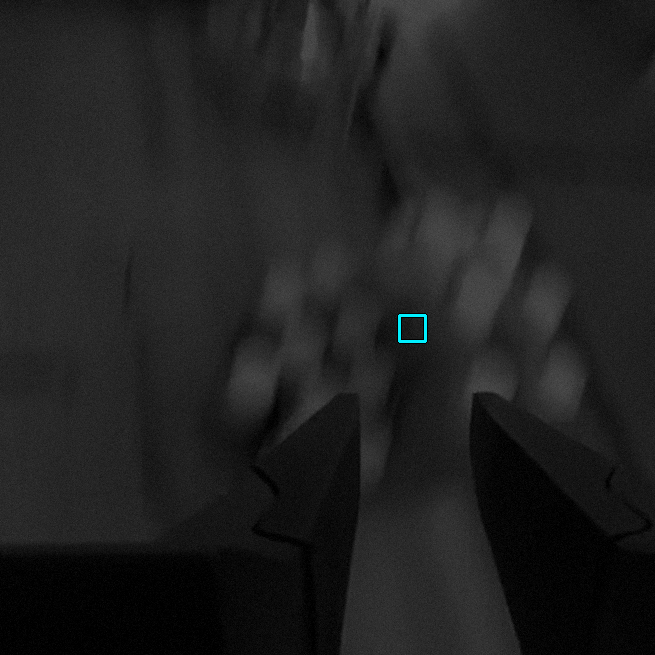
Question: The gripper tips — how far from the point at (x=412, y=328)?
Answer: about 23.0 cm

